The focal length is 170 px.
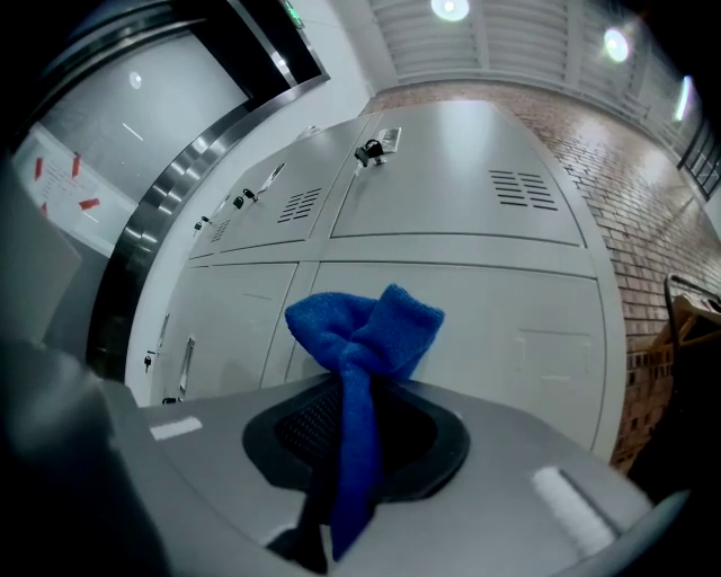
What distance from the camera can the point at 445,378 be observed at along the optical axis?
9.6 cm

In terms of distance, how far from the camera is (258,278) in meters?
0.204

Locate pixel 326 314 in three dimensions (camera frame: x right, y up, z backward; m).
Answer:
(-0.024, -0.018, -0.112)

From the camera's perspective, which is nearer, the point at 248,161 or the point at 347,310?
the point at 347,310

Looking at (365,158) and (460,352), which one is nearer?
(460,352)

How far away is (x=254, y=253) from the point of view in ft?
0.772

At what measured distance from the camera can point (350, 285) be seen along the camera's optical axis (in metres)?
0.149

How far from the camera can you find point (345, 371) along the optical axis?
9.4cm

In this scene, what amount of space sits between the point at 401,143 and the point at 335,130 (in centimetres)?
27.6

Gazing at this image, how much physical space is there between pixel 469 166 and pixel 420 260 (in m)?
0.148

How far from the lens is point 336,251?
6.73 inches

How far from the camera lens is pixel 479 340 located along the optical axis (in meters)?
0.097

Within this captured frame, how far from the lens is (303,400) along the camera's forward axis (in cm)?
6.7

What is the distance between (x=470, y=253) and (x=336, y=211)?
15.7 centimetres

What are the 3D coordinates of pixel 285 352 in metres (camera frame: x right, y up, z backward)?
(-0.071, -0.060, -0.146)

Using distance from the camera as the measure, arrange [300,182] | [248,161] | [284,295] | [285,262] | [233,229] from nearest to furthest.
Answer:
[284,295] → [285,262] → [300,182] → [233,229] → [248,161]

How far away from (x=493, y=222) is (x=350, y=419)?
18.9cm

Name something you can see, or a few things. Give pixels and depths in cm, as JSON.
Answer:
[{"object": "cloth", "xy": [364, 330], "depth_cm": 9.9}, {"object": "door", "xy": [508, 333], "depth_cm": 9.1}]
